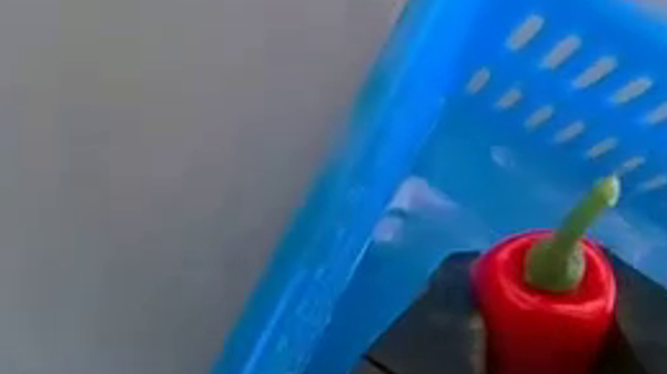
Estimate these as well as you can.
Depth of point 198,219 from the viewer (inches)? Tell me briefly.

Point 198,219 sits 6.6 inches from the camera.

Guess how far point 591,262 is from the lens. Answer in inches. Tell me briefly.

Looking through the camera, point 591,262 is about 3.7 inches away.

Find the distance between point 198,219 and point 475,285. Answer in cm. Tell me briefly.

Point 198,219 and point 475,285 sit about 8.8 centimetres from each other.

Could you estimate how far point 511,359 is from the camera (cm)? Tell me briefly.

From where the picture was taken, point 511,359 is about 8.7 centimetres away.

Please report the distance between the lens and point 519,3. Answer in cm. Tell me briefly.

Along the camera's viewing axis, point 519,3 is 12.6 centimetres out.

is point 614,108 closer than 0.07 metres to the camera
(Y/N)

N.

